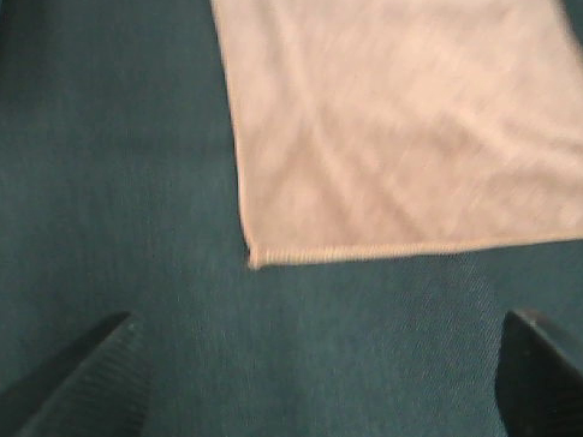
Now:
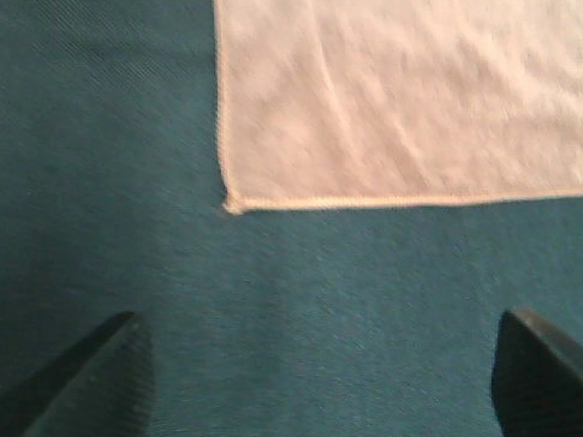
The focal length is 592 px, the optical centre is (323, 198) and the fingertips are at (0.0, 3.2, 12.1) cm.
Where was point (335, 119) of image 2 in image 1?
[337, 185]
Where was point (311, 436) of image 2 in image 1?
out of view
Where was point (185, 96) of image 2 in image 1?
[211, 175]
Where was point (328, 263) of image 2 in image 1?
[342, 306]
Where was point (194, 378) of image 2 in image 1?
[229, 409]
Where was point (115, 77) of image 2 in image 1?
[152, 165]
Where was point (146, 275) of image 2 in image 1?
[183, 322]
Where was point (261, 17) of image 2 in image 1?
[268, 109]
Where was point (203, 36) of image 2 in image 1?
[223, 127]
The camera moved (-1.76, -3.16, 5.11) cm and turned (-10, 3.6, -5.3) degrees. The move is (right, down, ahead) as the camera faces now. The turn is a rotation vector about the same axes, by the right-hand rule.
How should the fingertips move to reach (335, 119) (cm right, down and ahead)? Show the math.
In image 1: (337, 185)
Lens distortion: small
With the camera's turn undone = (337, 185) rotated by (10, -3.6, 5.3) degrees = (306, 80)
Shift in y = 80 − 119 = -39 px
Pixels from centre = 80 − 198 = -118 px
Depth = (focal length × move down − pixels from centre × move ahead) ÷ shift = (592 × (-3.16) − (-118) × 5.11) ÷ (-39) = (-1870.72 − (-602.98)) ÷ (-39) = -1267.74 ÷ (-39) = 32.5 cm
Right of the camera = (x − centre x) × depth ÷ focal length = (335 − 323) × 32.5 ÷ 592 = 0.7 cm
Down from the camera = (y − centre y) × depth ÷ focal length = (119 − 198) × 32.5 ÷ 592 = -4.3 cm
From the fingertips = (right, down, depth) − fingertips = (0.7, -4.3, 32.5) − (0.0, 3.2, 12.1) = (0.7, -7.5, 20.4) cm
If I closed now, would that point be between the fingertips? no
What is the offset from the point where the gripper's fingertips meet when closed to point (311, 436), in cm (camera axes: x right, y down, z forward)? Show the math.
In image 1: out of view, so can't triangulate
Depth by eye ≈ 28.3 cm
Right of the camera = (x − centre x) × depth ÷ focal length = (311 − 323) × 28.3 ÷ 592 = -0.6 cm
Down from the camera = (y − centre y) × depth ÷ focal length = (436 − 198) × 28.3 ÷ 592 = 11.4 cm
From the fingertips = (right, down, depth) − fingertips = (-0.6, 11.4, 28.3) − (0.0, 3.2, 12.1) = (-0.6, 8.2, 16.2) cm
If I closed now, would that point be between the fingertips? no
